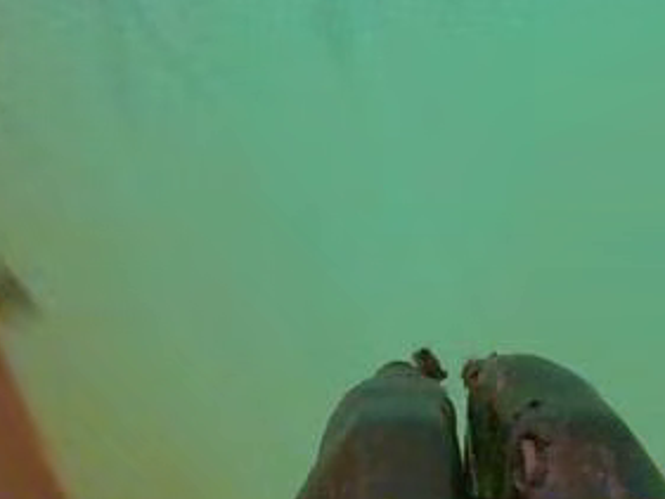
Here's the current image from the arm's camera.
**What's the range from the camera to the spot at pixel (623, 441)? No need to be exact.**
Looks like 7 centimetres.

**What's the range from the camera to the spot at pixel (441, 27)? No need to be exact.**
Looks like 21 centimetres.

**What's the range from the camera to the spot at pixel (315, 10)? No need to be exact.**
Looks like 23 centimetres.

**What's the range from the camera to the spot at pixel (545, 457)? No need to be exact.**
Looks like 7 centimetres.

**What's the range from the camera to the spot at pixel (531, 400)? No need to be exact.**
Looks like 7 centimetres.

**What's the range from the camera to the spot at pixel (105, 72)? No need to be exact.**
Looks like 30 centimetres.

